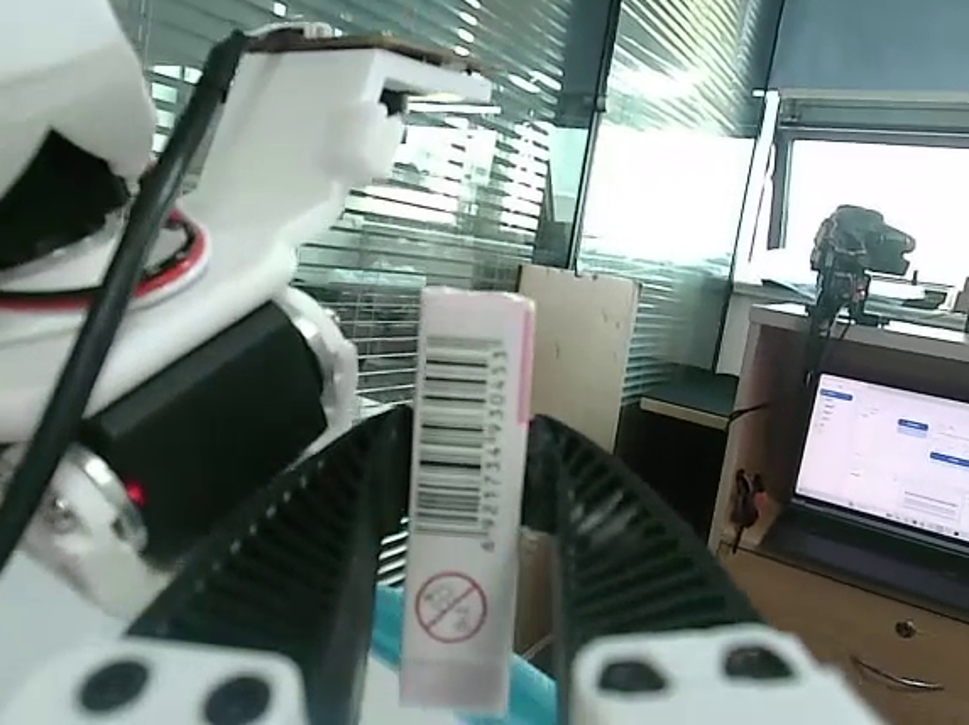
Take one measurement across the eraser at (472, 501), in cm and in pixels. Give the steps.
Actual size ≈ 1.8 cm
Edges: (408, 496), (521, 505)
Size in the image = √((521 - 408)² + (505 - 496)²) = 113 px
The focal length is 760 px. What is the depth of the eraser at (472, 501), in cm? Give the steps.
Depth = focal length × actual size / size in the image = 760 × 1.8 / 113 = 12.1 cm
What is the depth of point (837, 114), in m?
1.893
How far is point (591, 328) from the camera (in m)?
1.319
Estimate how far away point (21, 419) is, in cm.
10.0
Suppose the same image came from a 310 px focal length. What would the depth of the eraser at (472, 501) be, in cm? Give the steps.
Depth = focal length × actual size / size in the image = 310 × 1.8 / 113 = 4.9 cm
